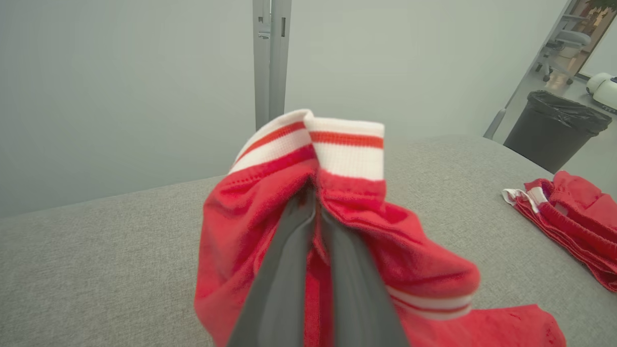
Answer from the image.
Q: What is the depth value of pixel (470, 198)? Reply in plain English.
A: I'd say 13.2 inches.
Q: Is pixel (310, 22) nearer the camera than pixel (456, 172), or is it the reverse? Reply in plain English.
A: Pixel (456, 172) is nearer the lens.
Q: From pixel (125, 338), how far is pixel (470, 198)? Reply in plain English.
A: About 15.5 inches.
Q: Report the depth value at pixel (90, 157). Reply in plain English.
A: Pixel (90, 157) sits about 18.8 inches away.
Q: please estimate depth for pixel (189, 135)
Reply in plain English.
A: It's 21.1 inches away.
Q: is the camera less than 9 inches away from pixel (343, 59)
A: No.
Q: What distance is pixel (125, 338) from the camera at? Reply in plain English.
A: Approximately 6.5 inches.
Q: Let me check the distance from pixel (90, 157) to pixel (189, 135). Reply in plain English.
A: 7.5 inches or so.
